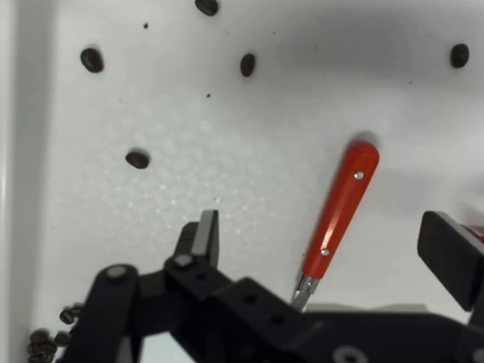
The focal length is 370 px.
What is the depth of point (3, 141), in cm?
18.5
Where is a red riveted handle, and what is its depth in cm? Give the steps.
Pixel: (360, 160)
Opposite edges: (326, 204), (352, 216)
Apparent size = sqrt((352 - 326)**2 + (216 - 204)**2) = 29 px
Actual size ~ 1.6 cm
Distance = focal length * actual size / apparent size = 370 * 1.6 / 29 = 20.4 cm
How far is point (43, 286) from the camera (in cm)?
23.5
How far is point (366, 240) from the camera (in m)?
0.225
